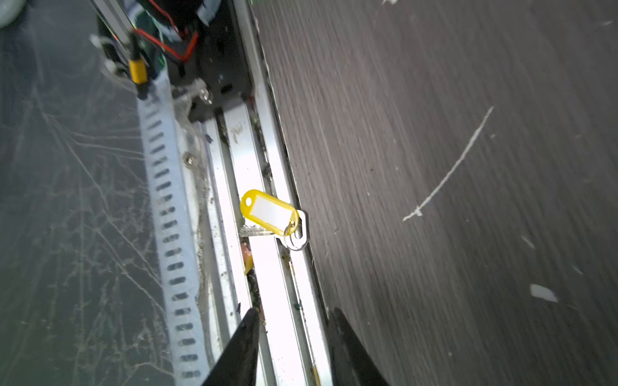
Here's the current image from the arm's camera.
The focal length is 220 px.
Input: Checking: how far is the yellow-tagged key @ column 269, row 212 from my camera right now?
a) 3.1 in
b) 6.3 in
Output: b
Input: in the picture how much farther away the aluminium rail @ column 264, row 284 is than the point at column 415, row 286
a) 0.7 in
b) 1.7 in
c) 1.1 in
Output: c
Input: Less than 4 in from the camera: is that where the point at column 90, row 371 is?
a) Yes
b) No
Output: b
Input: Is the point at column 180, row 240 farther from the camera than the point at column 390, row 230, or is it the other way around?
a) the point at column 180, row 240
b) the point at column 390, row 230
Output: a
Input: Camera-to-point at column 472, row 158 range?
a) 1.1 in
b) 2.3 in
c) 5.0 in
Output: c
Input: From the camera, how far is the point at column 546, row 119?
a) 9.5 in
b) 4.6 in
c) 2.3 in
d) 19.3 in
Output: b
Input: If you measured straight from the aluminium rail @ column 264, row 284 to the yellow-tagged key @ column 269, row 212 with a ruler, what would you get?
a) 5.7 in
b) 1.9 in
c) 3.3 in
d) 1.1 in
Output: b
